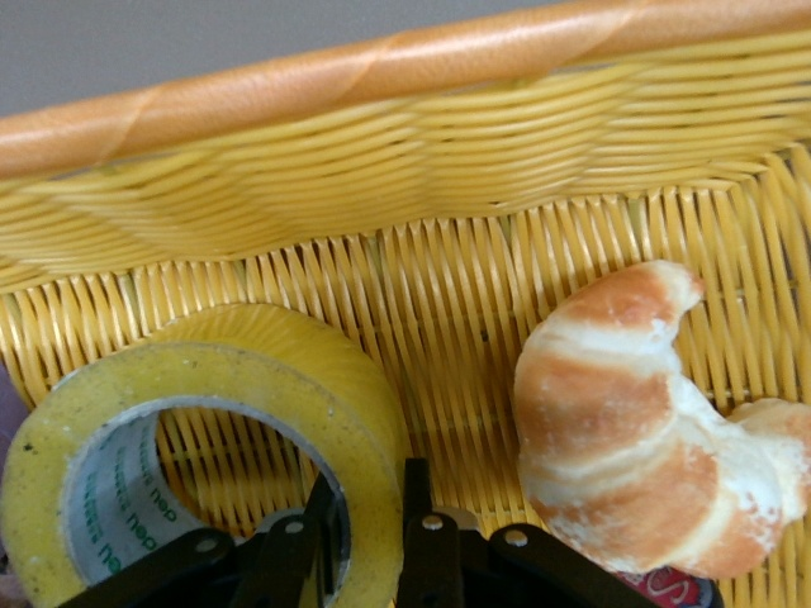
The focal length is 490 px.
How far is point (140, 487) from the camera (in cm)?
16.3
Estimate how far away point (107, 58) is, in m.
0.161
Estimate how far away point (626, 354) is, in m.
0.131
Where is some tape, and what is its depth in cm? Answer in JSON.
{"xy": [89, 506], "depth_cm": 13.6}
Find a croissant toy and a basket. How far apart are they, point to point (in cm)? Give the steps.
Croissant toy: at (646, 480), depth ~ 13.0 cm
Basket: at (412, 189), depth ~ 13.4 cm
Gap across the image ~ 10.0 cm
Depth gap = 13.4 - 13.0 = 0.4 cm
Straight-line distance = sqrt(gap across the image**2 + depth gap**2) = sqrt(10.0**2 + 0.4**2) = 10.0 cm
